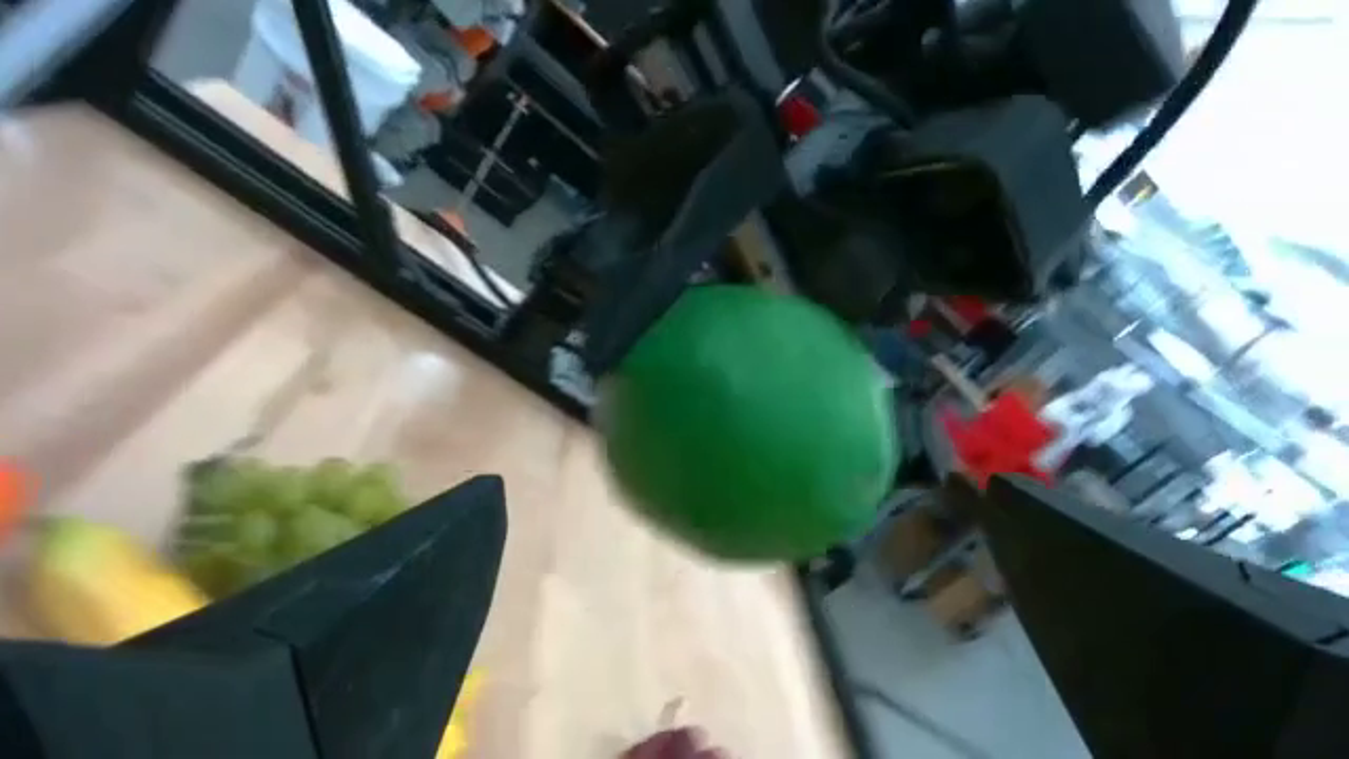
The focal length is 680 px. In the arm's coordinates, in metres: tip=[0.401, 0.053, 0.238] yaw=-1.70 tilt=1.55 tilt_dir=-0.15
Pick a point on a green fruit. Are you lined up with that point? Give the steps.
Green fruit: at (747, 414)
Spot straight below the gripper: below the image
Offset right in the image ≈ 0.005 m
Offset up in the image ≈ 0.038 m
Image right, in the arm's axes = (cos(yaw), sin(yaw)) = (cos(-1.70), sin(-1.70)) = (-0.129, -0.992)
Image up, in the arm's axes = (-sin(yaw), cos(yaw)) = (0.992, -0.129)
Move = offset right × image right + offset up × image up = 0.005 × (-0.129, -0.992) + 0.038 × (0.992, -0.129) = (0.037, -0.010) m
New position = tip + move = (0.401, 0.053) + (0.037, -0.010) = (0.438, 0.043) m
Length of the move = √(0.037² + (-0.010)²) = 0.038 m
Lined up (within 0.02 m)? 0.038 ≥ 0.02, so no
